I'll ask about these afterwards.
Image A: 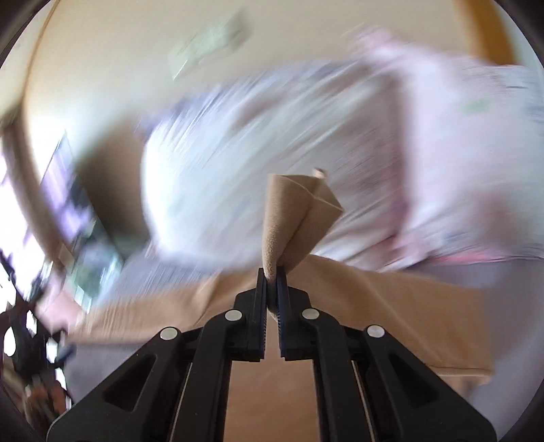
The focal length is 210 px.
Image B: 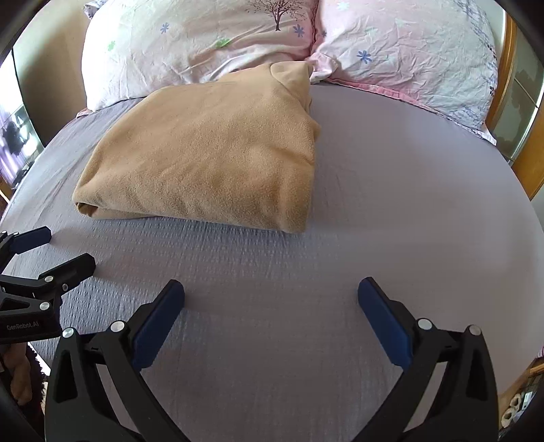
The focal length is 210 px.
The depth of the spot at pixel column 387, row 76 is 261 mm.
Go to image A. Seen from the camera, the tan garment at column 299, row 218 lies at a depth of 112 mm.
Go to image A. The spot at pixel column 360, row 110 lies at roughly 236 mm from the camera.
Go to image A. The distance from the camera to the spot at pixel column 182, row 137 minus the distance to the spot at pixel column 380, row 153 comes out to 83 mm.
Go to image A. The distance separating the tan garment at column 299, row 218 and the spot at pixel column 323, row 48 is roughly 343 mm.
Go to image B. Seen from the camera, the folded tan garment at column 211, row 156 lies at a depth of 114 mm.
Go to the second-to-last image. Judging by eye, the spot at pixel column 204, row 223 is 363 mm from the camera.
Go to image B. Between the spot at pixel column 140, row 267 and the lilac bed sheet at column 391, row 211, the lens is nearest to the spot at pixel column 140, row 267.
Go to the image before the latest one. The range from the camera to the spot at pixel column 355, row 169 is 268 mm.
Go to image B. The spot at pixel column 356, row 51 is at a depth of 238 mm.
